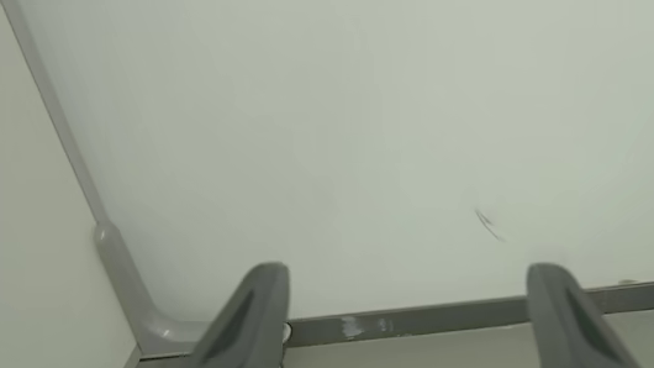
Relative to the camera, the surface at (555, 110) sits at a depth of 67 centimetres.
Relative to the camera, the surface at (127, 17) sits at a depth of 68 centimetres.
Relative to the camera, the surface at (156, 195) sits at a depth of 78 centimetres.
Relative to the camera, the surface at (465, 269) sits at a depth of 78 centimetres.
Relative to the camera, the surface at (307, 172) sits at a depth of 74 centimetres.
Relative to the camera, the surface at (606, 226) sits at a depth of 73 centimetres.
